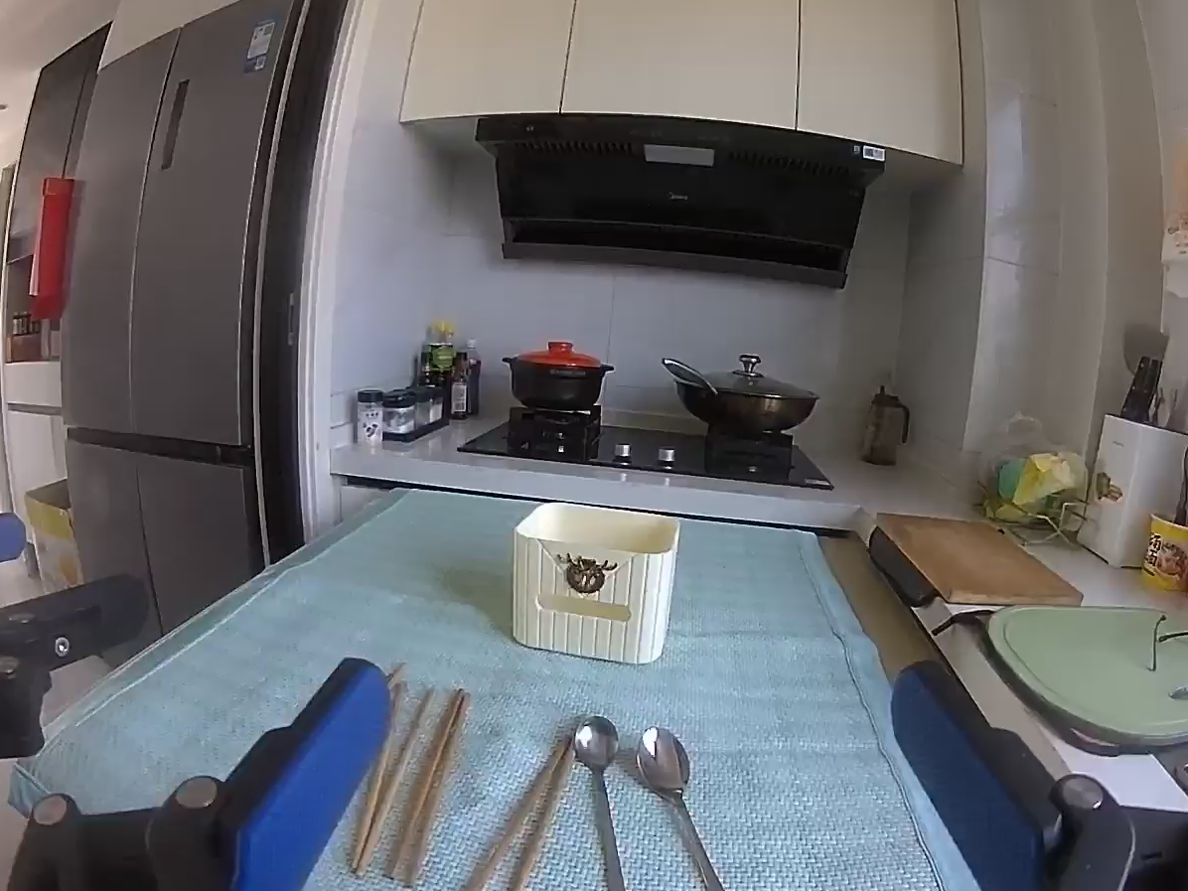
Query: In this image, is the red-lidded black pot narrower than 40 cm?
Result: yes
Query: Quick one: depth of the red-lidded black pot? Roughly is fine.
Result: roughly 128 cm
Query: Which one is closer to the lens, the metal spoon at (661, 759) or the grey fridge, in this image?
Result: the metal spoon
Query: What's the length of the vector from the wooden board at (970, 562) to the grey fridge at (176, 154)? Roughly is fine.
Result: roughly 172 cm
